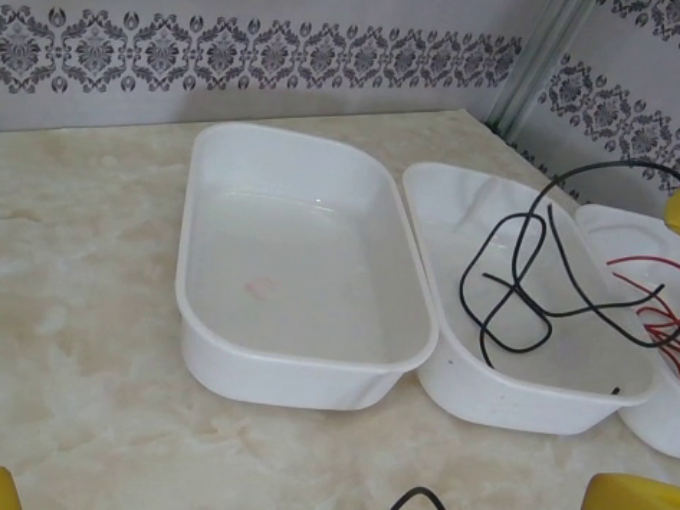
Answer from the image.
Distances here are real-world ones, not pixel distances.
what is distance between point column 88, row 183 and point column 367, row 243 23.6 centimetres
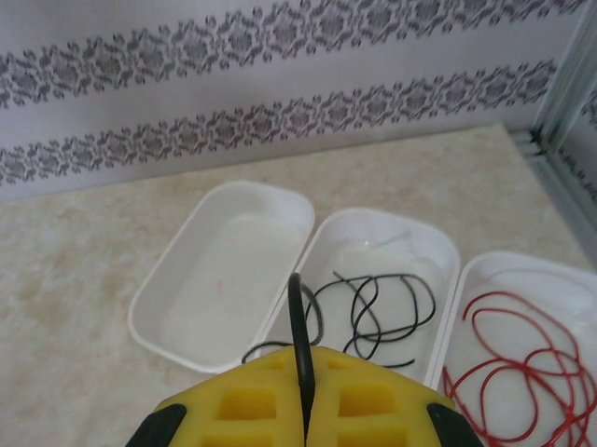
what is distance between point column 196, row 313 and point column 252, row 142 28.5 centimetres
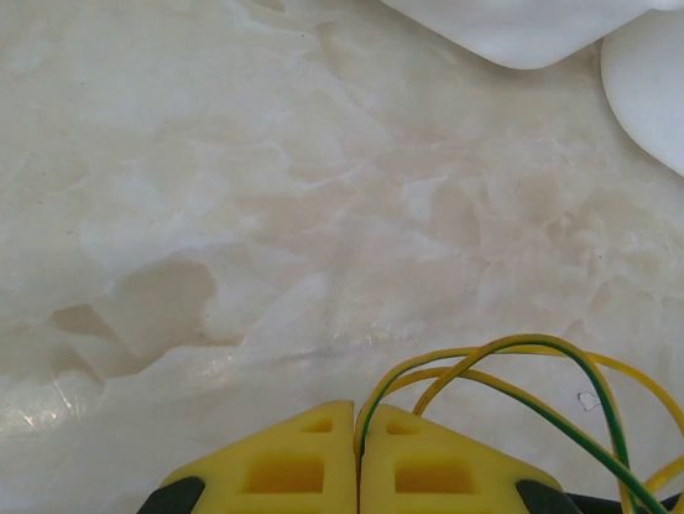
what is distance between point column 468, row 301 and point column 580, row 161 9.1 centimetres
